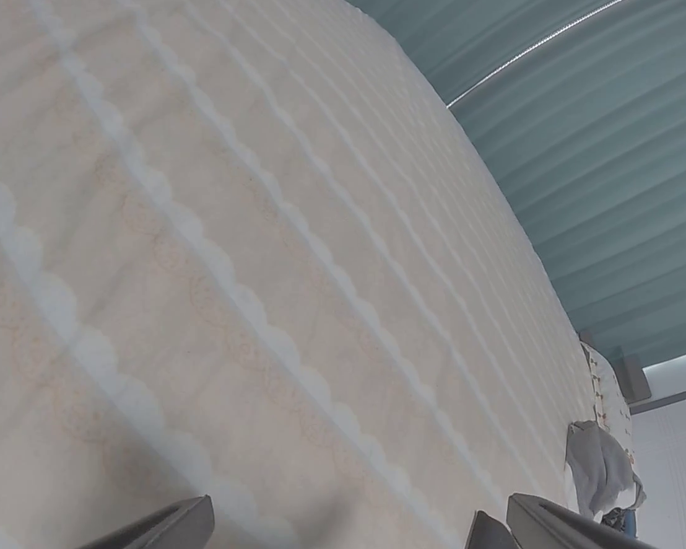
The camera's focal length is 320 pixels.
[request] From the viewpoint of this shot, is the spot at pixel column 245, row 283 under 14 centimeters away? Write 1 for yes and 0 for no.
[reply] 0
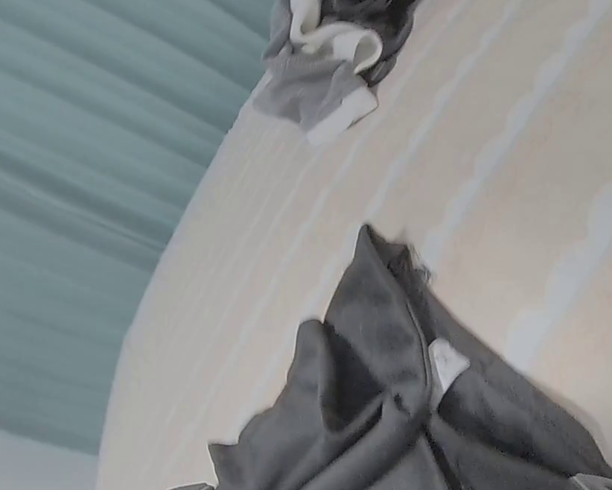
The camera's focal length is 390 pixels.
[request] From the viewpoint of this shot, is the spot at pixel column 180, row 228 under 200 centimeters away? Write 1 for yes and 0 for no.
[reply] 1
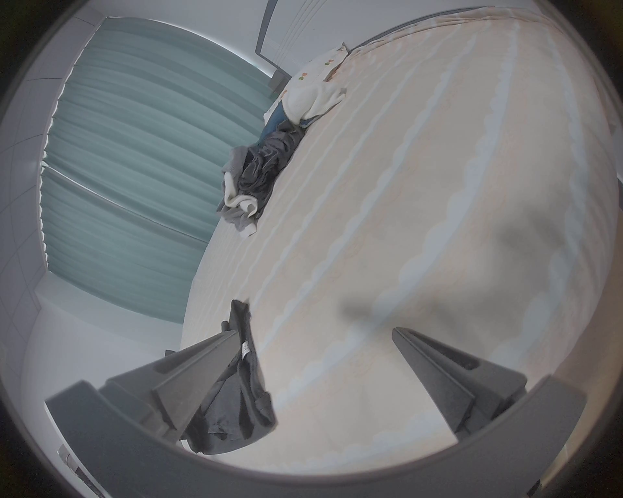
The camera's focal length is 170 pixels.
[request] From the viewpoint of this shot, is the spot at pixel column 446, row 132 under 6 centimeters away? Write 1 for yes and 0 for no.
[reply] 0
